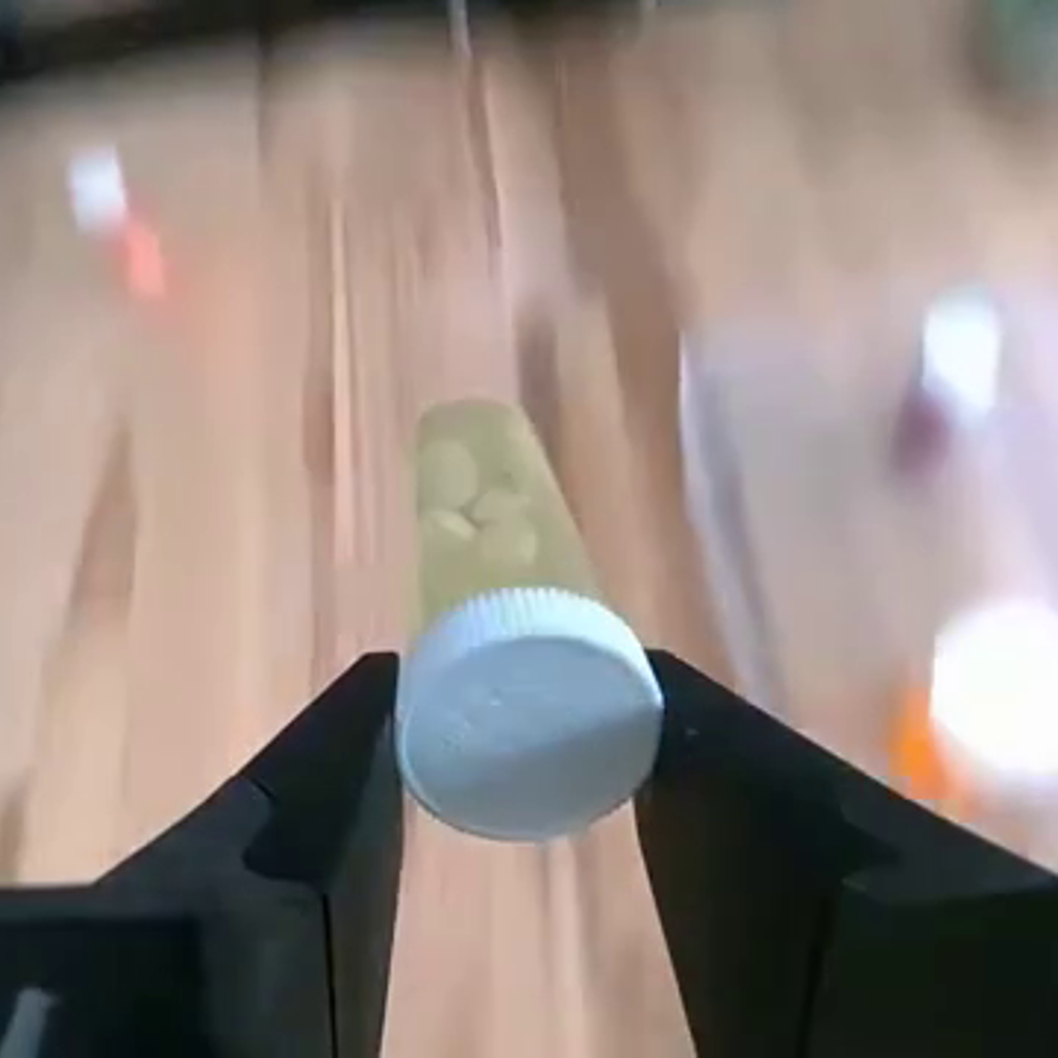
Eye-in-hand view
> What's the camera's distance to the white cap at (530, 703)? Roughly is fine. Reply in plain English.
It's about 9 centimeters away.
